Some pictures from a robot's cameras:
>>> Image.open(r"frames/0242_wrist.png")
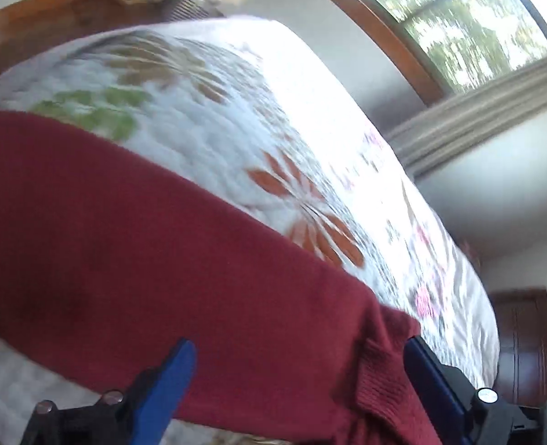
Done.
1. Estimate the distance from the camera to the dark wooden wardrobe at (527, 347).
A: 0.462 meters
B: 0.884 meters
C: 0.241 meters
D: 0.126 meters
B
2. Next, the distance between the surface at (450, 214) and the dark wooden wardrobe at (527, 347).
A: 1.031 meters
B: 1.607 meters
A
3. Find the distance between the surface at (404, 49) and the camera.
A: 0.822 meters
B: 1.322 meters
B
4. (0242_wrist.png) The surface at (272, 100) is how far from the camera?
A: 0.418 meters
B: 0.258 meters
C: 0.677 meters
A
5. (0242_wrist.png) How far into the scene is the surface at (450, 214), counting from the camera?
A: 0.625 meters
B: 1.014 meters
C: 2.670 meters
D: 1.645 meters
D
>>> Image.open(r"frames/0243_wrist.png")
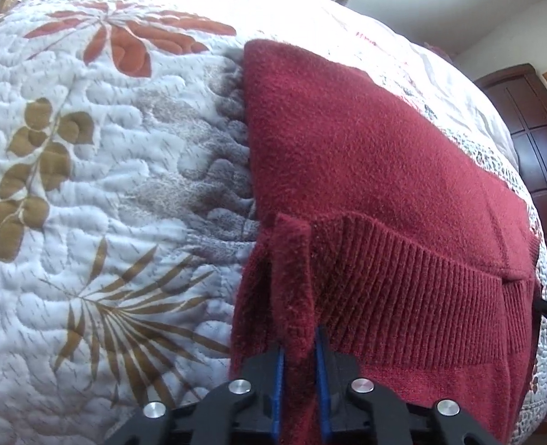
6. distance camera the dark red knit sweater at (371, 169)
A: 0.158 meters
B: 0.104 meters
A
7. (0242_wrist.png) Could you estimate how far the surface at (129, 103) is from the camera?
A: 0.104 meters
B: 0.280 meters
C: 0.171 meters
C
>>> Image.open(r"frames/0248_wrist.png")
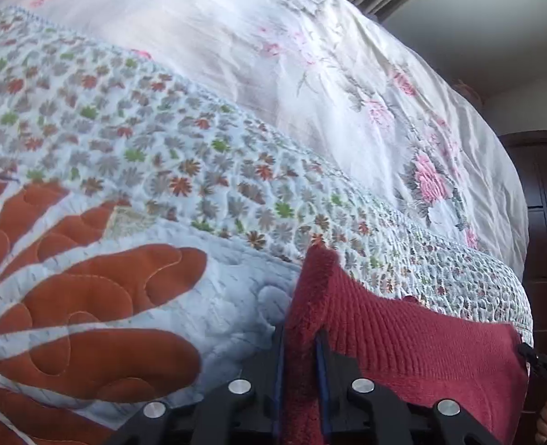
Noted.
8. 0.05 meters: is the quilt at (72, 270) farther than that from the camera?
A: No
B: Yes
B
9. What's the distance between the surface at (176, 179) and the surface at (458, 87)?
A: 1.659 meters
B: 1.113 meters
A
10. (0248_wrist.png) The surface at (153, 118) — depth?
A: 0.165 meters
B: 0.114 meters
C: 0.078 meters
A
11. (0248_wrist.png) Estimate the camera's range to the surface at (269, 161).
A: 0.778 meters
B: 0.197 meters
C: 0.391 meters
B
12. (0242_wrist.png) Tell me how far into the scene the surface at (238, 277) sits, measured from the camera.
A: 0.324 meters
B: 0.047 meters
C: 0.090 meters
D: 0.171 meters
D
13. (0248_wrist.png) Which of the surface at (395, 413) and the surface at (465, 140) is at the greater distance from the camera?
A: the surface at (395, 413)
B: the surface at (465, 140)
B
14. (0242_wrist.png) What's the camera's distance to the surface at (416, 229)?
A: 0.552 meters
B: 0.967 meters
B
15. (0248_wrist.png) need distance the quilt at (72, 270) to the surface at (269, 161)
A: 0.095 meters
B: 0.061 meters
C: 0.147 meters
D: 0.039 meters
C
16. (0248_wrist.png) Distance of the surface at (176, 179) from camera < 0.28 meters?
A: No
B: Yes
B
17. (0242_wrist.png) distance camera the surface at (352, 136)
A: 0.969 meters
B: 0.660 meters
A
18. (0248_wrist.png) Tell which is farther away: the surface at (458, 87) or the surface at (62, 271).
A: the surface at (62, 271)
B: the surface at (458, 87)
B
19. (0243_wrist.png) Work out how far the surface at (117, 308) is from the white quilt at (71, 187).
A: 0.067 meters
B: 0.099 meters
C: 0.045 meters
A
